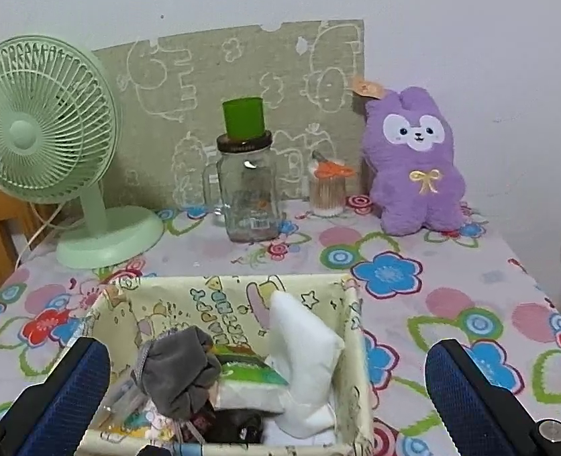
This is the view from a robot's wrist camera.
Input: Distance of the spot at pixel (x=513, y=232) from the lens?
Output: Approximately 71.2 centimeters
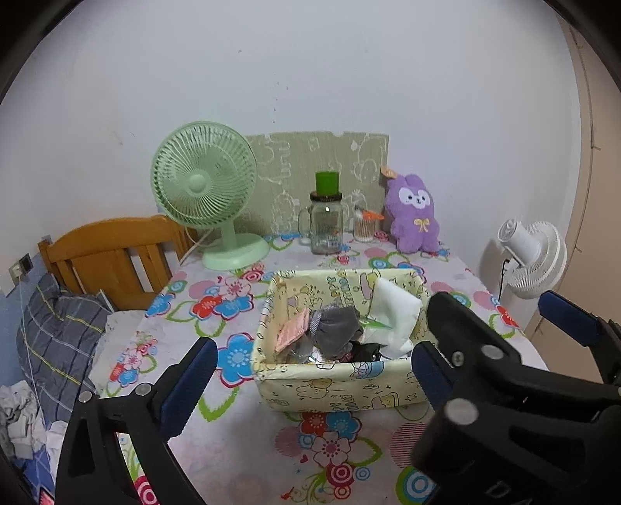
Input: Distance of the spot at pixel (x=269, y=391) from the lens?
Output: Approximately 20.2 centimeters
